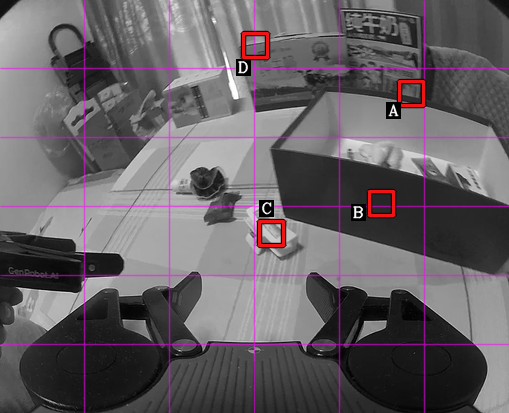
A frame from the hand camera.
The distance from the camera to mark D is 47.9 cm.
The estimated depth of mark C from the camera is 30.6 cm.
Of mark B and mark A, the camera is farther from mark A.
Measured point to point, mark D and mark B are 50.0 cm apart.
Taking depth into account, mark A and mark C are 53.8 cm apart.
